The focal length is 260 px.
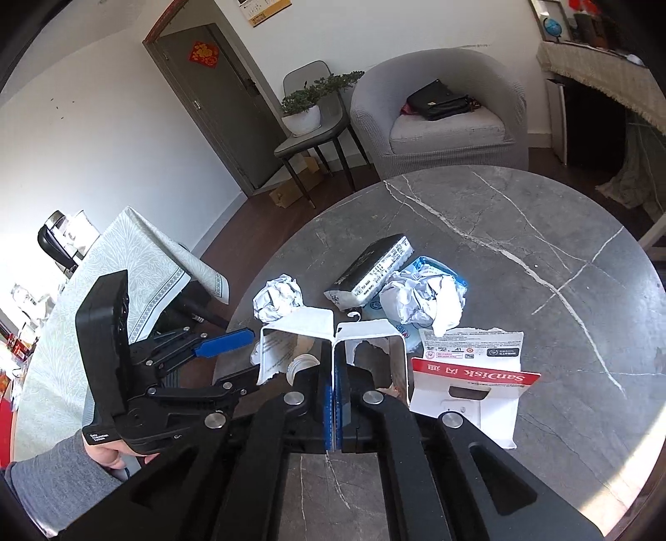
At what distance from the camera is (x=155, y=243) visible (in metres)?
0.57

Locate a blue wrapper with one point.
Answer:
[444, 268]

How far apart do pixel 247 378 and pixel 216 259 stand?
1753 mm

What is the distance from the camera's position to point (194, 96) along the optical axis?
1596 mm

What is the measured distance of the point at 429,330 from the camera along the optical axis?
16.1 centimetres

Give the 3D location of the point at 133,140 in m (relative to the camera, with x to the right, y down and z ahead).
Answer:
(-1.538, -1.085, 1.299)

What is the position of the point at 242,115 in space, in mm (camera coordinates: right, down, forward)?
(-903, -1663, 2062)

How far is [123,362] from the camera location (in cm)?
11.7

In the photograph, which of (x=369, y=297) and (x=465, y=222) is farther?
(x=465, y=222)

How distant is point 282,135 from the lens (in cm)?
250.8

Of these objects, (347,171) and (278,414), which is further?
(347,171)

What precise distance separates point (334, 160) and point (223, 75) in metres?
1.62

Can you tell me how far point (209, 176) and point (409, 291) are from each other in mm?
2341

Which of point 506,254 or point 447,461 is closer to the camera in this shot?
point 447,461

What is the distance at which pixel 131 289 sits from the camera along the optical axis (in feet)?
1.73

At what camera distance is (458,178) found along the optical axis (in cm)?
29.1

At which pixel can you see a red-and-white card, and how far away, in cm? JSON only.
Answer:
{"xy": [470, 375], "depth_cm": 11.8}

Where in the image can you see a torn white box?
[333, 333]

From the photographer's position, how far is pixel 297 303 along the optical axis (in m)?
0.24

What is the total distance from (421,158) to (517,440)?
1.00 m
